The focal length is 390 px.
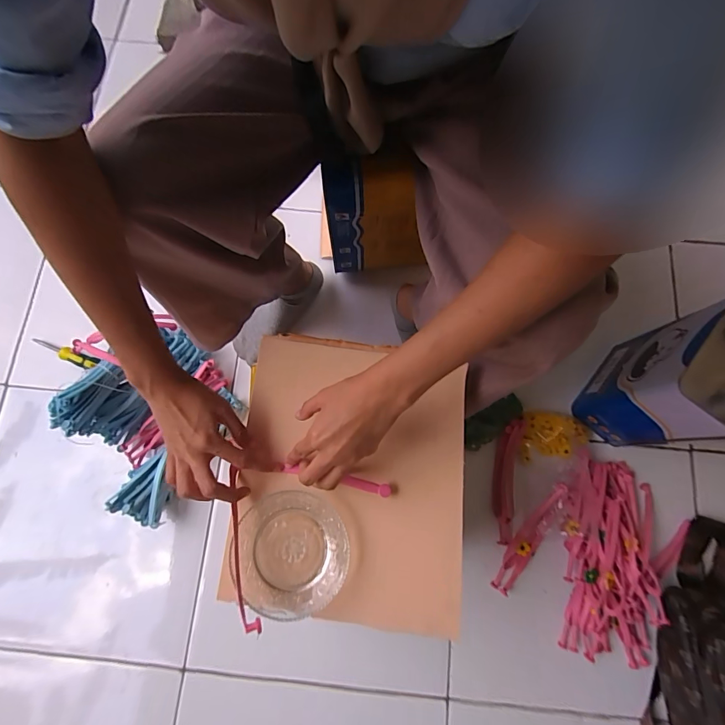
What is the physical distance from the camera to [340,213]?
21.01 inches

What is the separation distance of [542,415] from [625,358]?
0.154 metres

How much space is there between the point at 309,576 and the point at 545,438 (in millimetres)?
432

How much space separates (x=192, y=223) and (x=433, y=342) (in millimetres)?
244

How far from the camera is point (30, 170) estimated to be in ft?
0.884

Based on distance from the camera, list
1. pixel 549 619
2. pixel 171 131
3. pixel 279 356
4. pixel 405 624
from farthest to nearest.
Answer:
pixel 549 619 → pixel 279 356 → pixel 405 624 → pixel 171 131

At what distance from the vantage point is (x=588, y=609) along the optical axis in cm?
56.3

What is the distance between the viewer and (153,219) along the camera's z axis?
34.1 centimetres

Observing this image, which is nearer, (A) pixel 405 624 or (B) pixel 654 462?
(A) pixel 405 624

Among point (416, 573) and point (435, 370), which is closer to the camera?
point (435, 370)

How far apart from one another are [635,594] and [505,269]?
0.539 meters

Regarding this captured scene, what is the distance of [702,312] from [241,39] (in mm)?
616

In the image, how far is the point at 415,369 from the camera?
1.033 ft

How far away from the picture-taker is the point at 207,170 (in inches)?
13.87

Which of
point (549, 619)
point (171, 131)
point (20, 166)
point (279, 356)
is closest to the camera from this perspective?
point (20, 166)

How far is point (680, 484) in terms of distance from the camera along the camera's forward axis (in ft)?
2.091

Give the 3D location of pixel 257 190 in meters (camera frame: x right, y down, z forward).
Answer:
(-0.104, -0.170, 0.384)

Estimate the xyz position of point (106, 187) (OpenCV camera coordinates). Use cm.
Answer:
(-20.5, -14.0, 31.2)

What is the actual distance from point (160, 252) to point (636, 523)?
28.46 inches

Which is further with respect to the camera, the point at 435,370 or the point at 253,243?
the point at 253,243

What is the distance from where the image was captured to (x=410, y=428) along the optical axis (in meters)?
0.430

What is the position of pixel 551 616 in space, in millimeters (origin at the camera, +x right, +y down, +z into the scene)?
(289, 389, 595)

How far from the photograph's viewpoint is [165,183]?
1.096ft
